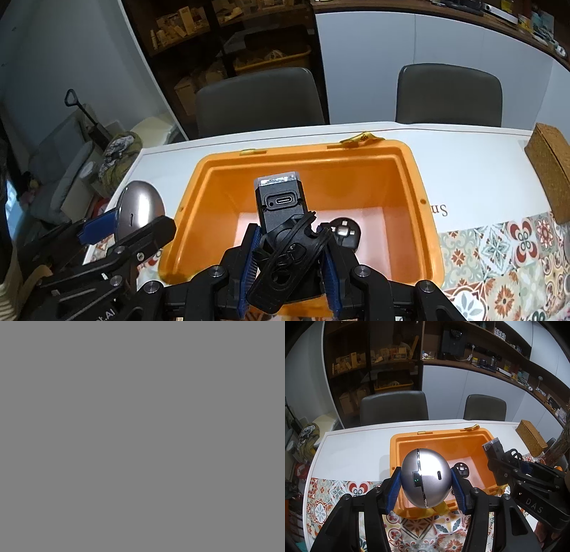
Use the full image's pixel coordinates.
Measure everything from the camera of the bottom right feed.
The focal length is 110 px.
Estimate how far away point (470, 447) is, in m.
0.348
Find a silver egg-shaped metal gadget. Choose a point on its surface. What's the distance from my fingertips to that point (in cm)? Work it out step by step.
Where the fingertips would meet: pixel (425, 470), depth ≈ 13.1 cm
Silver egg-shaped metal gadget: pixel (426, 478), depth ≈ 9.5 cm
Forward = object depth − fingertip depth = 9.5 − 13.1 = -3.6 cm
Right of the fingertips ≈ 0.1 cm
Down from the fingertips ≈ -0.2 cm
Total distance = √(forward² + right² + down²) = √((-3.6)² + 0.1² + (-0.2)²) = 3.6 cm
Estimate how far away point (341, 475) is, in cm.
30.8
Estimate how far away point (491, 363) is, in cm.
88.4
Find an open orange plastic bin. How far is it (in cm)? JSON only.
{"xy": [484, 434], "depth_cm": 31.2}
